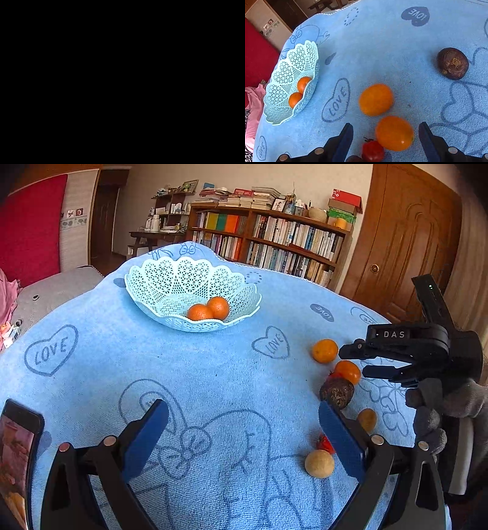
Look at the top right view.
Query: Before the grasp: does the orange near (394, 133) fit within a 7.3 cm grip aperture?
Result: yes
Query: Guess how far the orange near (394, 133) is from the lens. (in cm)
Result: 12.3 cm
